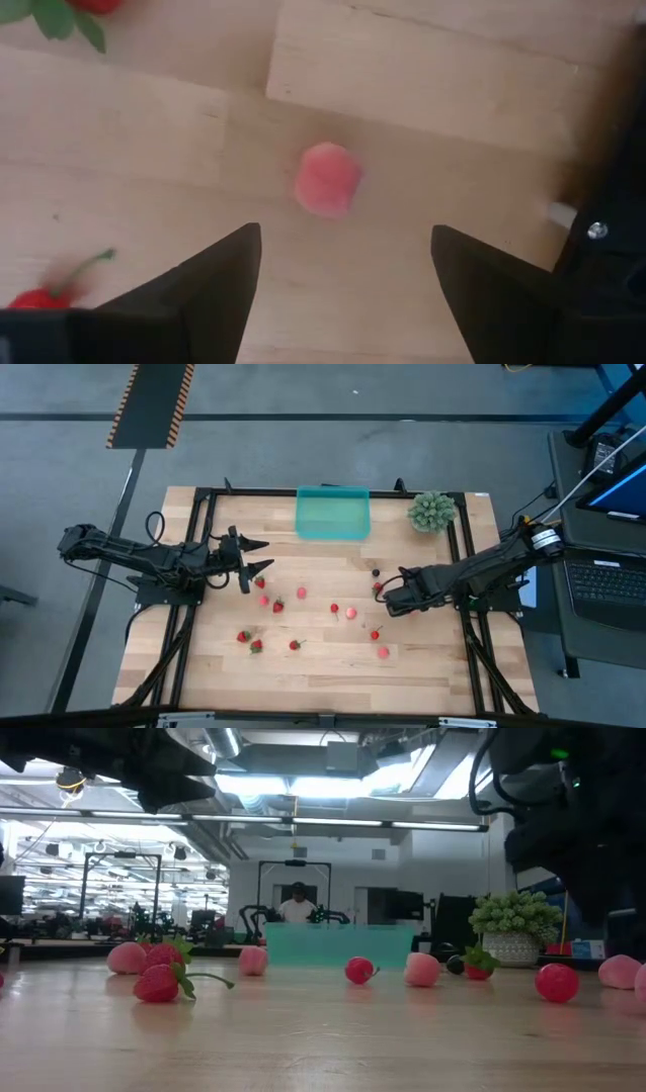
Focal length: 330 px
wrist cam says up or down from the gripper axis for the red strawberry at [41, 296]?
Down
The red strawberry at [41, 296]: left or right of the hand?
Left
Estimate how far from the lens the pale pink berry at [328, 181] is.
Roughly 0.156 metres
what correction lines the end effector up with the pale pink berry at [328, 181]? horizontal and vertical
0.009 metres left, 0.001 metres up
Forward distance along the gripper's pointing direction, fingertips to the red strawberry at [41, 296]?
Roughly 0.035 metres
